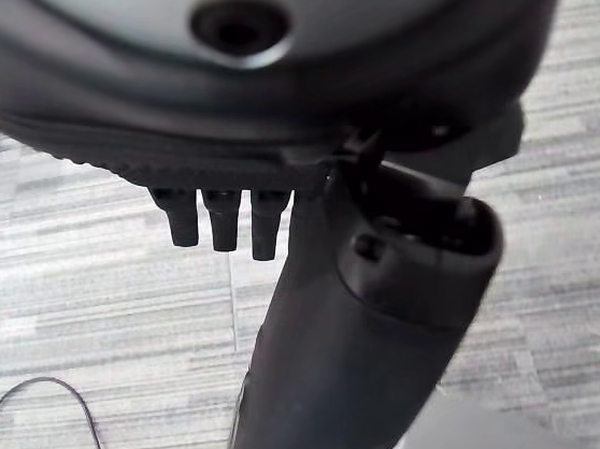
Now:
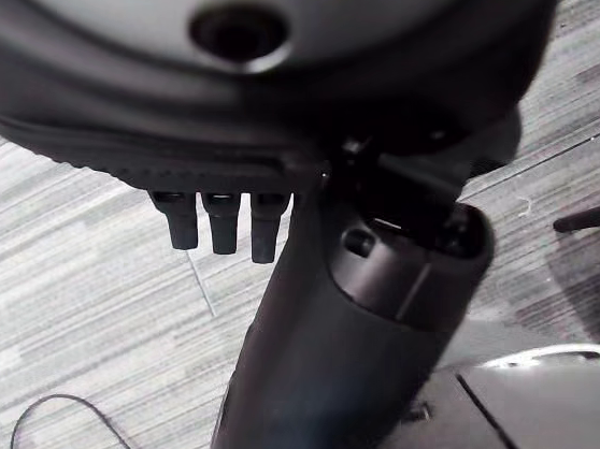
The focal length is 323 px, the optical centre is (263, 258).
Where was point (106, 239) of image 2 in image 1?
moved
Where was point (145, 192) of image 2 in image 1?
moved
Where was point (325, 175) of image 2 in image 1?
on the gripper
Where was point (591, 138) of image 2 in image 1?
hidden
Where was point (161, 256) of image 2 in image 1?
moved
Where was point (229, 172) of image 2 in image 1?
on the gripper
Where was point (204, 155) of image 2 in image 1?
on the gripper
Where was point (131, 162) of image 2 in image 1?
on the gripper
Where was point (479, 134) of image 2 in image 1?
on the gripper
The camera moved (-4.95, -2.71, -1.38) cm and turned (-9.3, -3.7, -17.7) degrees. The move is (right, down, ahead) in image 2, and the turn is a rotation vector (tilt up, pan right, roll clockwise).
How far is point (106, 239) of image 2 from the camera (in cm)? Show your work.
Same point in image 1: it moved, so can't triangulate
Depth ~ 6.1 cm
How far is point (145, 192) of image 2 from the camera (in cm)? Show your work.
Same point in image 1: it moved, so can't triangulate
Depth ~ 6.3 cm
